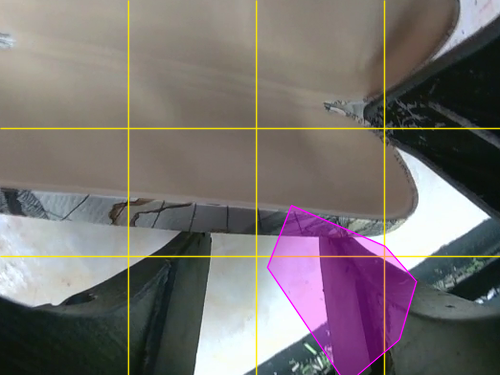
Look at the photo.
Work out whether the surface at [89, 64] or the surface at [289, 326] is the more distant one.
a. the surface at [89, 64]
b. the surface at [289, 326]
b
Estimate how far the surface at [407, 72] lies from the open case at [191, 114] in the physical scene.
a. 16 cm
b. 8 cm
b
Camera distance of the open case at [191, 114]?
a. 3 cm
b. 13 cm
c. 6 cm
b
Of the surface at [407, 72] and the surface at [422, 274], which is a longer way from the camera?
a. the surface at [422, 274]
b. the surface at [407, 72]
a
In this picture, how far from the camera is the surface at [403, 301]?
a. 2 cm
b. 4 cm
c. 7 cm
c
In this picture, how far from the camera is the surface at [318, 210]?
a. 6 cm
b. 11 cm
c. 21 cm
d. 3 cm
b
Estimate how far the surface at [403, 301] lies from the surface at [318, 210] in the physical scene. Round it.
4 cm
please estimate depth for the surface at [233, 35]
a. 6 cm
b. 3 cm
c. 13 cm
c
